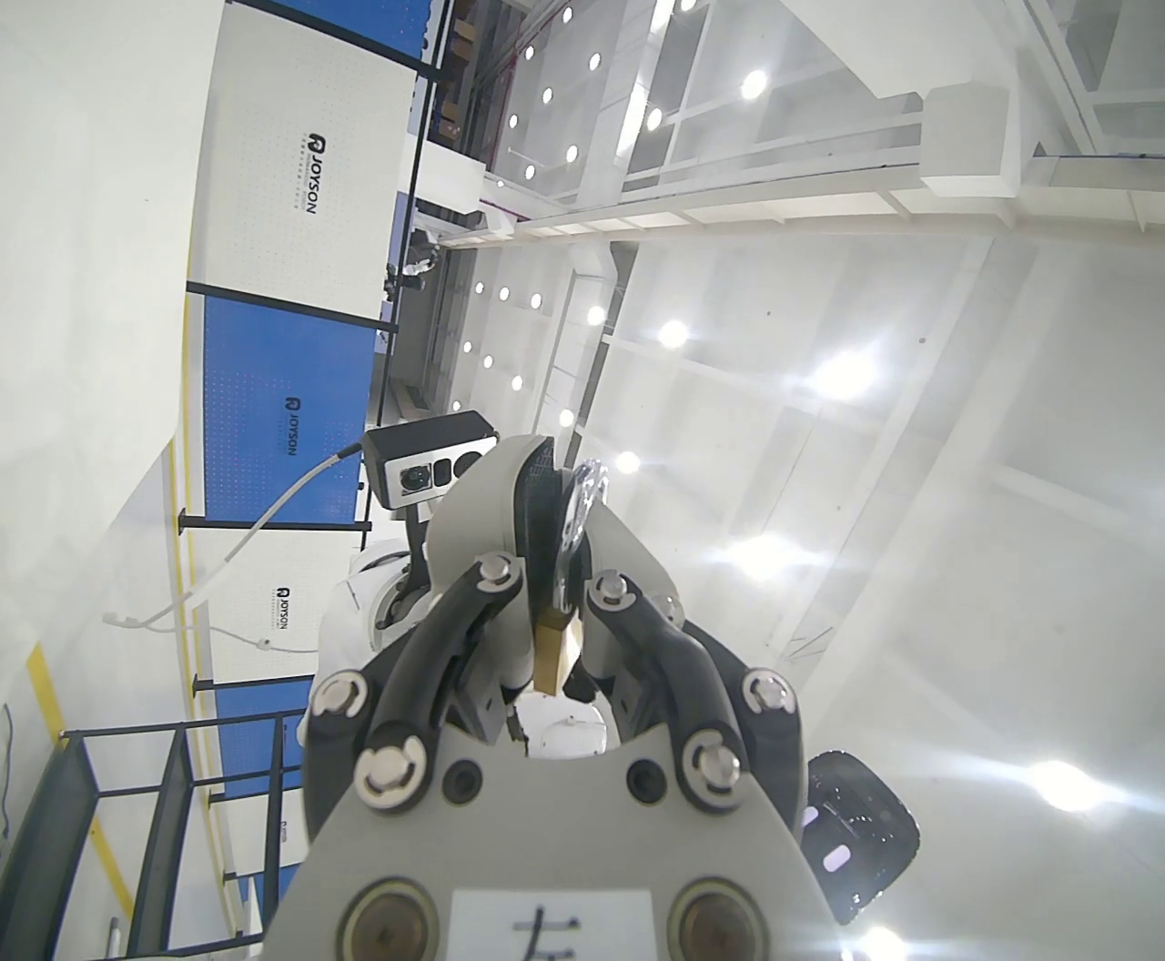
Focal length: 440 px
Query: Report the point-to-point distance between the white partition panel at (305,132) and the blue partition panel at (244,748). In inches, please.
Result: Approximately 177.5 inches.
